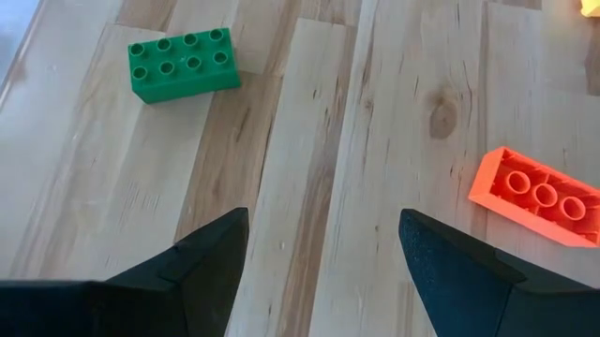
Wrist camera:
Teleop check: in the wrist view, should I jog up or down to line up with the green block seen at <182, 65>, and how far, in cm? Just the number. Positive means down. -5.3
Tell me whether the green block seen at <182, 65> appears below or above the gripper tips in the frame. above
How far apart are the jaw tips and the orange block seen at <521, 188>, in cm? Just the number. 12.9
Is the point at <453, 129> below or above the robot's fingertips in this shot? above
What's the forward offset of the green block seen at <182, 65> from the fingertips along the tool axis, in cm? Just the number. 9.7
